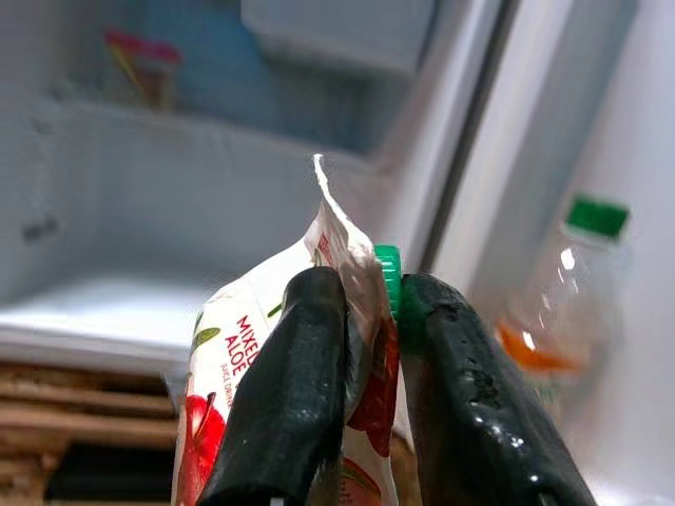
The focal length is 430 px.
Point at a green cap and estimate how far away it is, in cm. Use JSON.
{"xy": [603, 218], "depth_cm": 22.8}
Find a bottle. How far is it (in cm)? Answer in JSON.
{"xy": [559, 329], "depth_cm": 23.6}
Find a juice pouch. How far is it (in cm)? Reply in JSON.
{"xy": [237, 318], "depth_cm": 13.7}
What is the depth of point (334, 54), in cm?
41.0
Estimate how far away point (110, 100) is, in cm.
43.7
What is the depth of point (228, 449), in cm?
5.8
